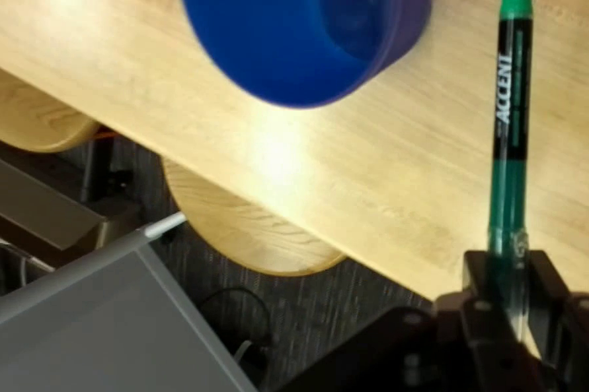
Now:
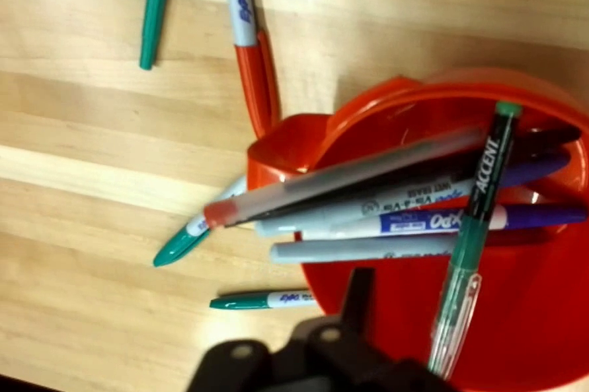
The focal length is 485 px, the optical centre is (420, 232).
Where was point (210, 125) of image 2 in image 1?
out of view
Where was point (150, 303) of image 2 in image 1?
out of view
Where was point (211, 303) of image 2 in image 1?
out of view
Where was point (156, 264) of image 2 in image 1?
out of view
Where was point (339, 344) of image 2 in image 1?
on the gripper
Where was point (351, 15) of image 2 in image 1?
out of view
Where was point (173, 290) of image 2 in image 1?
out of view
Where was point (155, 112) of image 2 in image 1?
out of view
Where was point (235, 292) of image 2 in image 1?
out of view
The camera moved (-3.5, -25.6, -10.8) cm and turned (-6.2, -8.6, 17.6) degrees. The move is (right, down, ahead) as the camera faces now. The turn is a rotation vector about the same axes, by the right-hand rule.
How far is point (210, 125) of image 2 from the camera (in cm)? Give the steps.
In image 1: out of view, so can't triangulate
Depth by eye ≈ 26.9 cm
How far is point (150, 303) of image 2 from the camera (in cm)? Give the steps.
In image 1: out of view, so can't triangulate
Depth by eye ≈ 36.9 cm
